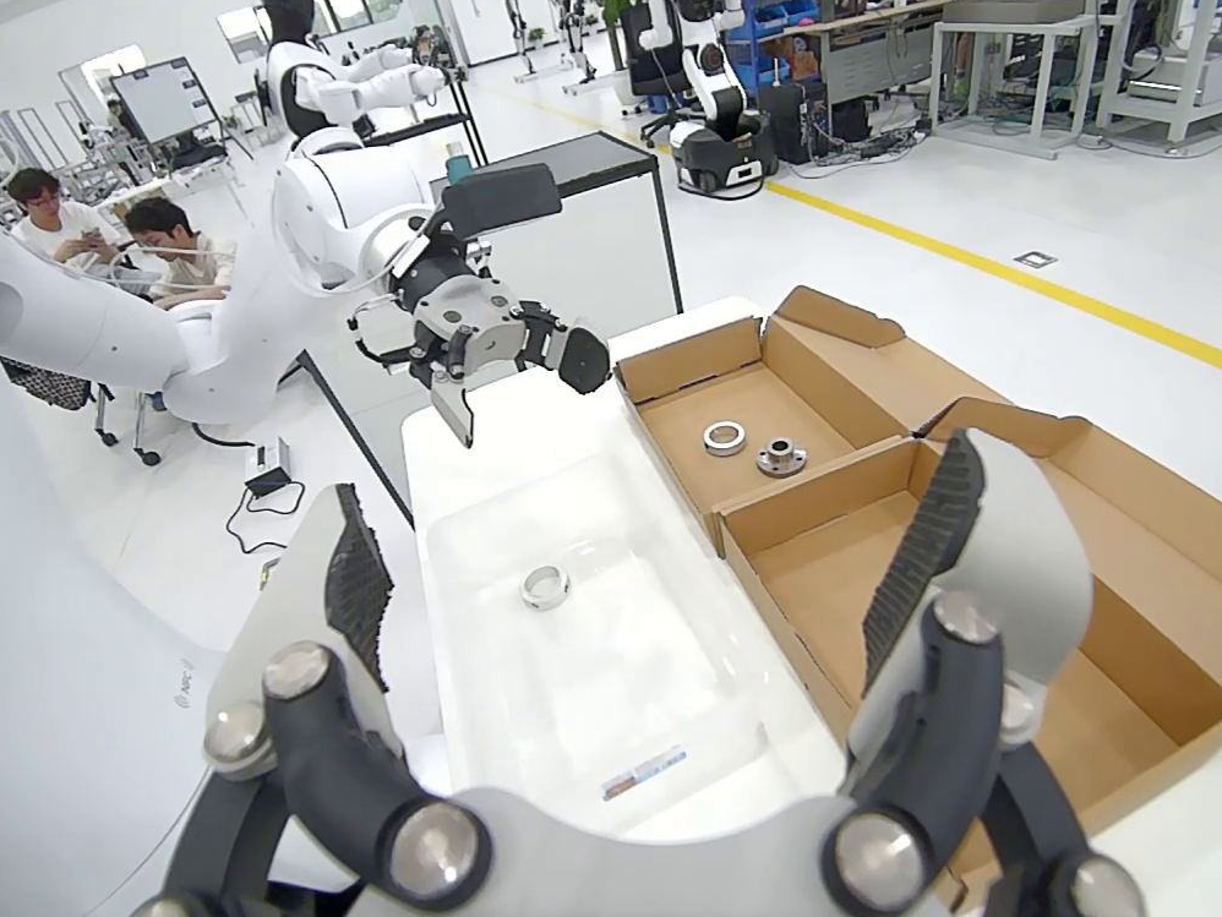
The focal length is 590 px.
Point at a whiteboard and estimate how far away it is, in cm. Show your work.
Position in the image: (168, 101)
Edge pixels: (130, 112), (201, 85)
Size in pixels = √((201 - 130)² + (112 - 85)²) = 76 px
True size ≈ 52.0 cm
Depth = focal length · true size / size in pixels = 590 · 52.0 / 76 = 403.7 cm
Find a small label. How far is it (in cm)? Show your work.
Position in the image: (658, 765)
Edge pixels: (602, 795), (685, 750)
Size in pixels = √((685 - 602)² + (795 - 750)²) = 94 px
True size ≈ 6.9 cm
Depth = focal length · true size / size in pixels = 590 · 6.9 / 94 = 43.3 cm
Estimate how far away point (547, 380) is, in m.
0.913
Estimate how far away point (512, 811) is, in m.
0.061
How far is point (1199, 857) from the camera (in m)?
0.330
